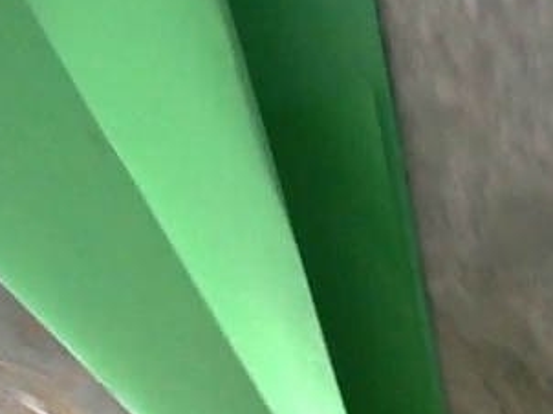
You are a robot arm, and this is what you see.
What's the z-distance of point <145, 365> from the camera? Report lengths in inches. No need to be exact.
5 inches
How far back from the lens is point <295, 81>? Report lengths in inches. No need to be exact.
4 inches
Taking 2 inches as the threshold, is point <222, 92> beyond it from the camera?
yes
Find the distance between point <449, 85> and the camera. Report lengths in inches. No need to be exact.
3 inches
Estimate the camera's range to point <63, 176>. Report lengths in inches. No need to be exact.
5 inches
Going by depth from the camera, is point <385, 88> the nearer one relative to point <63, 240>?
yes
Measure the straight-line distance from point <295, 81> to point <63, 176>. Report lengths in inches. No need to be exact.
2 inches
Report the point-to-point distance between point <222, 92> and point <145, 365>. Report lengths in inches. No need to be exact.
2 inches
